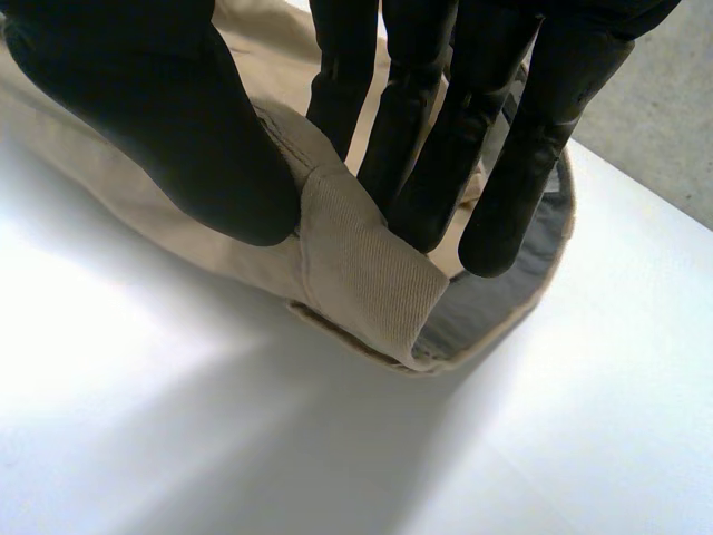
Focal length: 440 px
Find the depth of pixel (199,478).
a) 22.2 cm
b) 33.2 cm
a)
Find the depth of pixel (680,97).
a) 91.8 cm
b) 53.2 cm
b)
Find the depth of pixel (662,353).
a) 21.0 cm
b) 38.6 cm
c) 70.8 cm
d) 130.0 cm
b)
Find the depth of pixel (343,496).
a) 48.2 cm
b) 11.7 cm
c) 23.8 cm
c)
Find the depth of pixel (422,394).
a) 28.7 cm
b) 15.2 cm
a)
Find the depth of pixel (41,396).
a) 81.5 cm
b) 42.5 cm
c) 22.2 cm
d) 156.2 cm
c)
